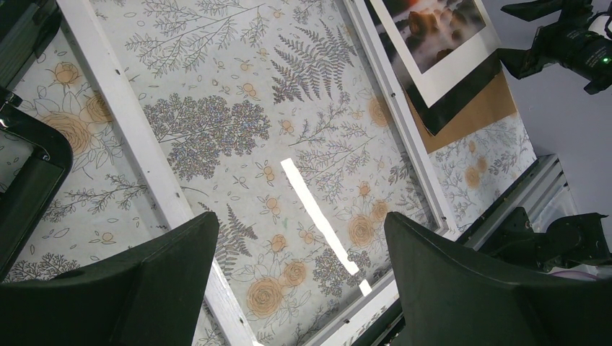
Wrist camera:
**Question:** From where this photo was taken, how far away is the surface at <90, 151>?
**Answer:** ~26.7 centimetres

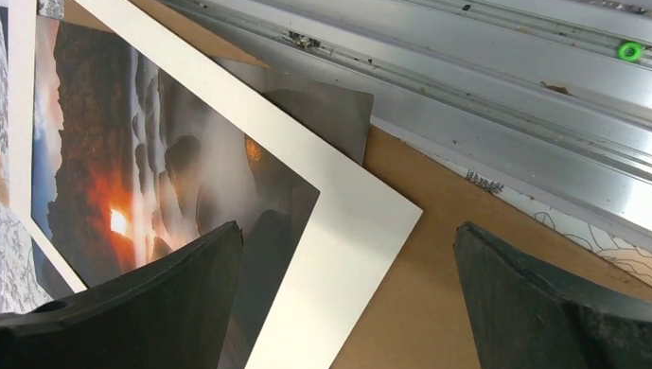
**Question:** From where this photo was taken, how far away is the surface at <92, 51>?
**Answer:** ~30.8 centimetres

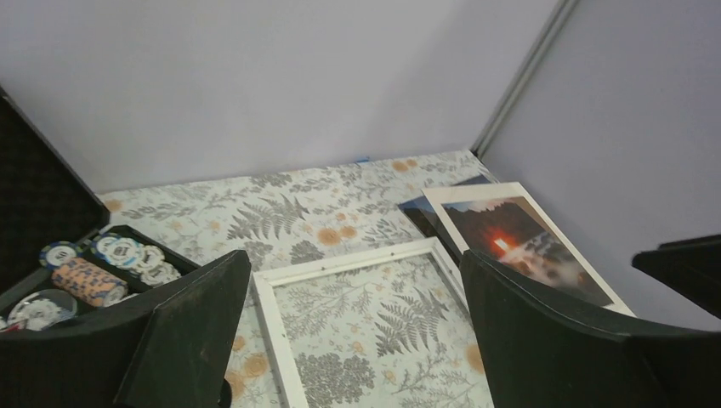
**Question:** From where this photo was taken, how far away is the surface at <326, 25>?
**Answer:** ~56.3 centimetres

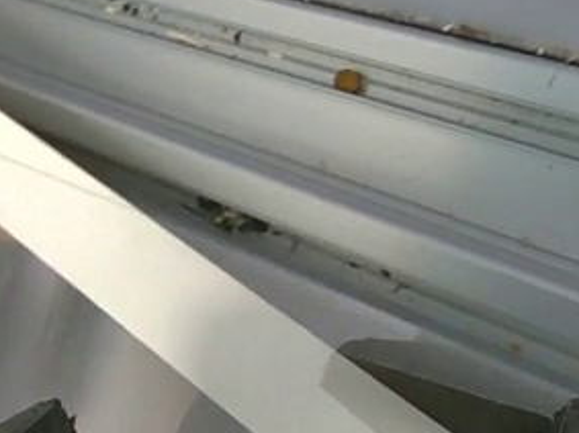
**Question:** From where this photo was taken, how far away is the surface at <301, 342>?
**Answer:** ~16.7 centimetres

